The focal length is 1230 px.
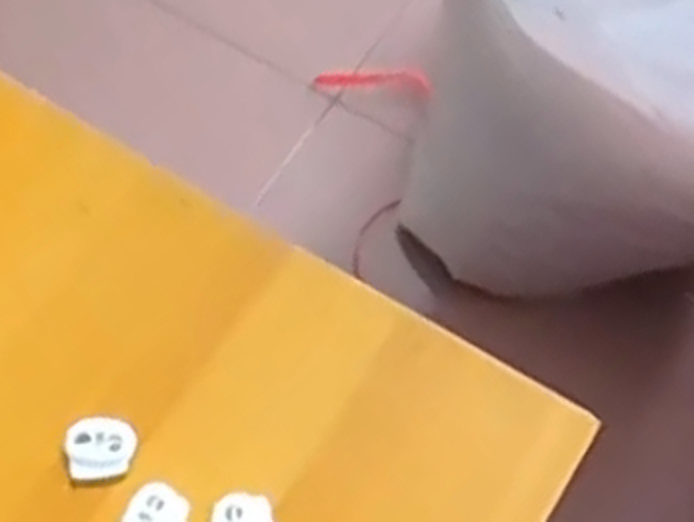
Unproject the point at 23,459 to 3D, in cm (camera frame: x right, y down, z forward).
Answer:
(-10.4, 6.4, 40.5)

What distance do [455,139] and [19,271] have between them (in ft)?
1.652

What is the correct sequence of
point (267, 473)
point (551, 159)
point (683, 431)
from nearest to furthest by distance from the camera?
point (267, 473)
point (551, 159)
point (683, 431)

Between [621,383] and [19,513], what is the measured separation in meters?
0.642

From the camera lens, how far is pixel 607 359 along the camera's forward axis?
3.125ft

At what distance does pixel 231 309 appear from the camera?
1.339 ft

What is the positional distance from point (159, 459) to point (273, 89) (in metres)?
0.743

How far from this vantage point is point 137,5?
3.637ft

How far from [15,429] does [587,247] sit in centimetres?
53.1

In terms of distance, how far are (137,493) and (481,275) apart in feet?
1.813

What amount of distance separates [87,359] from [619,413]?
63.2 cm

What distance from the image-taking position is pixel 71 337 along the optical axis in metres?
0.417

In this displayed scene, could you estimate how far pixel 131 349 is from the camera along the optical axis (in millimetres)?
411

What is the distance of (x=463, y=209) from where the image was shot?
0.896 metres

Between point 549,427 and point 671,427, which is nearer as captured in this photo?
point 549,427

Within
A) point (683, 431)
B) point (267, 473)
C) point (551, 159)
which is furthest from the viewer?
point (683, 431)

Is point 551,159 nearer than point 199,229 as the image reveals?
No

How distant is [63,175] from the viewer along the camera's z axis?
1.436 ft

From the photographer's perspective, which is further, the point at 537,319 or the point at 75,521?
the point at 537,319

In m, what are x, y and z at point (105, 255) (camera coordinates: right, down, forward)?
(-0.082, -0.002, 0.425)

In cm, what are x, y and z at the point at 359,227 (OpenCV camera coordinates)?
(1.0, -2.7, 96.3)

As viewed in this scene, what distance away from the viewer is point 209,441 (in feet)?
1.298

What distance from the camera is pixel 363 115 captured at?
103.1 centimetres
